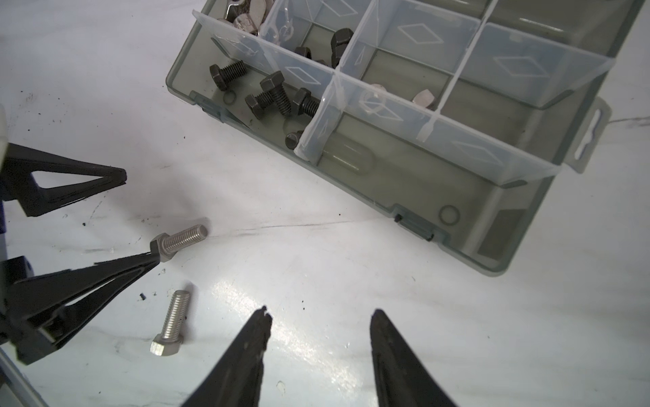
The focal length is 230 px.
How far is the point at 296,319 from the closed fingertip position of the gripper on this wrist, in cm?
12.6

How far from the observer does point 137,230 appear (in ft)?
0.835

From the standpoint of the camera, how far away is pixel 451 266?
0.183m

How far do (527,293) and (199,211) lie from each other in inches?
11.59

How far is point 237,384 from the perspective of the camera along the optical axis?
0.062 meters

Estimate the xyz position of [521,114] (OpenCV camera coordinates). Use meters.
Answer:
(0.165, -0.058, 0.182)

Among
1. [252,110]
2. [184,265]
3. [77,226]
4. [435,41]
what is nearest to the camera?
[435,41]

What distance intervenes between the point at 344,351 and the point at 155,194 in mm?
247

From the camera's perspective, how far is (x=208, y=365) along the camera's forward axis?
0.218m

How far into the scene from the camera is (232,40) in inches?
8.27

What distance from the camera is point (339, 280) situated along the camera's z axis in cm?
20.1

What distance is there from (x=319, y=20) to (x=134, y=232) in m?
0.290

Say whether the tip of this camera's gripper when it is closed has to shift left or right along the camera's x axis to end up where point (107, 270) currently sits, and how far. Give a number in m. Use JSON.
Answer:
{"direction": "left", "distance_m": 0.147}

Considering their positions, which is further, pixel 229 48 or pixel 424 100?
pixel 229 48

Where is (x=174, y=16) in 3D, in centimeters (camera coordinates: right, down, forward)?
(-17.6, -20.3, 28.1)

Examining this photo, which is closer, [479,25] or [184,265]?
[479,25]

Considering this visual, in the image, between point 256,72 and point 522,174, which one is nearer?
point 522,174

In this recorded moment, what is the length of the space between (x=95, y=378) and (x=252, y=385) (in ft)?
0.980

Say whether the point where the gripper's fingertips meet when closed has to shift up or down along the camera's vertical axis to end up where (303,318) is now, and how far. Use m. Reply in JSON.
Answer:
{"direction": "down", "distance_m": 0.056}

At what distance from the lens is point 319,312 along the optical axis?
20.1 cm

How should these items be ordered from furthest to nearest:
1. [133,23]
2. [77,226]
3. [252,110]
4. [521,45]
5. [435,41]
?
[133,23], [77,226], [252,110], [435,41], [521,45]

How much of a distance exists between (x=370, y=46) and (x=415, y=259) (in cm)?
17.5

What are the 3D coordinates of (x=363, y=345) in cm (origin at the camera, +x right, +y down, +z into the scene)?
(3.9, 12.0, 19.0)

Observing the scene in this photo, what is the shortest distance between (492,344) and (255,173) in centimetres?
23.9

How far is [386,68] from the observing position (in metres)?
0.211

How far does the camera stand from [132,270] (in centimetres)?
17.7

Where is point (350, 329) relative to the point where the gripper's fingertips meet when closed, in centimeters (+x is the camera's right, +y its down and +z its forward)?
(3.0, 5.9, 9.9)
